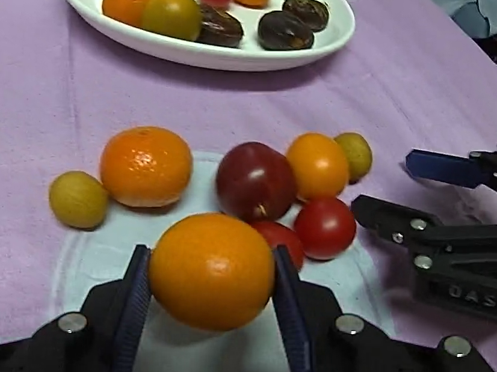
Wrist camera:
Query: The orange located at (210, 265) vs the yellow-green fruit located at (77, 197): which one is larger in actual size?
Result: the orange
Query: What depth direction, closer to the camera or farther from it, takes the orange located at (210, 265) to the yellow-green fruit located at (77, 197)?
Result: farther
Query: Considering only horizontal position, should the yellow-green fruit located at (77, 197) be moved right or left to be centred in the frame?
Result: right
Query: The orange located at (210, 265) stays where it is. Does the yellow-green fruit located at (77, 197) need to be moved left or right to reach it?
Result: right
Query: Determine whether the orange located at (210, 265) is down or up from the yellow-green fruit located at (77, 197) in the image.
Result: down
